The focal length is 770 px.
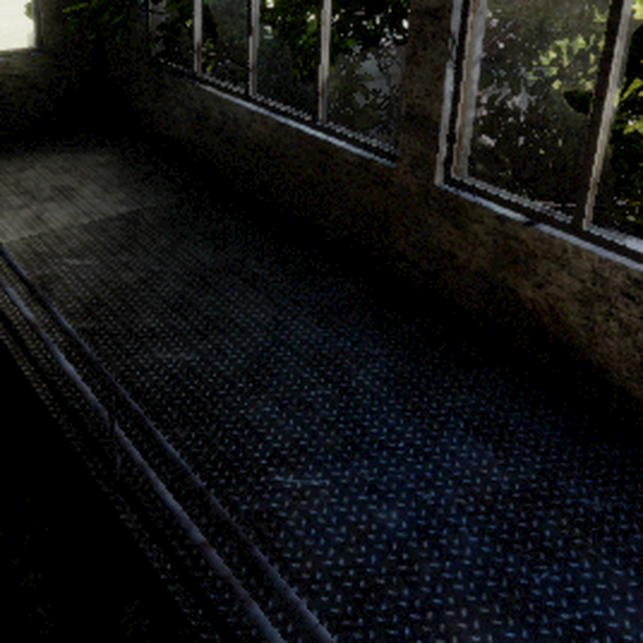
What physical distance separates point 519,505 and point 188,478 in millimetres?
1741

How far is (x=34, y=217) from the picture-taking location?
6346mm

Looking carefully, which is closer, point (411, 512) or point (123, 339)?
point (411, 512)

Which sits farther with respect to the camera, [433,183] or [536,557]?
[433,183]

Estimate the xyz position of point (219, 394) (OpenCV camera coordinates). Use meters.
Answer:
(-0.60, 0.39, 4.48)

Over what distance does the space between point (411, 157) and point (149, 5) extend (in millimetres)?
3844

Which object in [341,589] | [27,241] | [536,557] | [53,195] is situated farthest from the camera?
[53,195]

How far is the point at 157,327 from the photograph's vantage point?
5022 millimetres

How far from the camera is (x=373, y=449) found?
4.20 m

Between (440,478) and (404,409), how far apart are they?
0.53 meters

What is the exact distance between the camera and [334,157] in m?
5.60

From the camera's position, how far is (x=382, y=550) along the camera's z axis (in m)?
3.66

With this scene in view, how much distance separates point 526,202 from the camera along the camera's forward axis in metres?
4.57

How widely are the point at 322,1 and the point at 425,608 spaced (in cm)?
390

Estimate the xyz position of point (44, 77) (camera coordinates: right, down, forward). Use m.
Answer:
(-3.08, -2.69, 7.90)

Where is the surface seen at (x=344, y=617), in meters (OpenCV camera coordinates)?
(0.07, 1.14, 3.36)

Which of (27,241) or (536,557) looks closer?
(536,557)

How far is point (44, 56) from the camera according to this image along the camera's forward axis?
7.79 meters

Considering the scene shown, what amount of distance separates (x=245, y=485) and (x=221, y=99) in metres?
3.85

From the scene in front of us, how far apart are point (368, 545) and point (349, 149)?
2831 mm

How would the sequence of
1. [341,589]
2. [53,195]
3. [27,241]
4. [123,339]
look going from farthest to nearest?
[53,195] > [27,241] > [123,339] > [341,589]

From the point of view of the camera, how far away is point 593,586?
11.8 feet

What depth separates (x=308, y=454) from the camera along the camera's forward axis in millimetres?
4128
